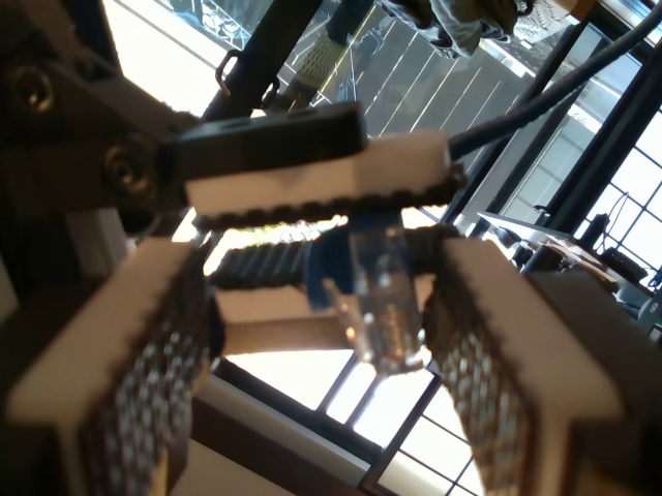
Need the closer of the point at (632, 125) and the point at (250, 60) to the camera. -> The point at (632, 125)
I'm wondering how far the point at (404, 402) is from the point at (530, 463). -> 2.48 meters
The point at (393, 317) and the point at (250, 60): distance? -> 2.13 meters
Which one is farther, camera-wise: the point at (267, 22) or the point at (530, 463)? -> The point at (267, 22)
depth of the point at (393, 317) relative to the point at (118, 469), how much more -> 0.04 meters
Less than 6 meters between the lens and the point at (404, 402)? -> Yes
